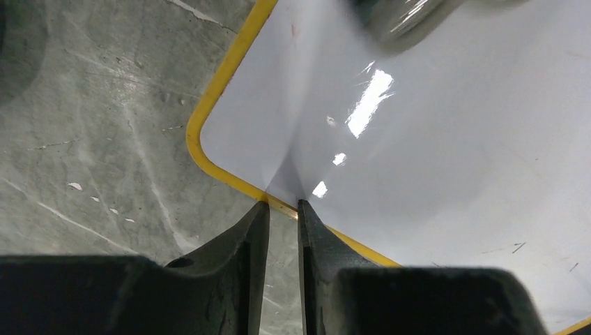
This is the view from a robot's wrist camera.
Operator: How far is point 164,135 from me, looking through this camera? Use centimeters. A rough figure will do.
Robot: 13 cm
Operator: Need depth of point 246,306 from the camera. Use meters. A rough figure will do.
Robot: 0.08 m
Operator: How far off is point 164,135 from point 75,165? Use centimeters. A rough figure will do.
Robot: 5 cm
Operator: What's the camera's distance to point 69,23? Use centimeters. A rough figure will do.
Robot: 11 cm
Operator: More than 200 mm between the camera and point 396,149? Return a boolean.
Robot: false
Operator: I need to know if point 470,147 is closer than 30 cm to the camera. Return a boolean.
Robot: true
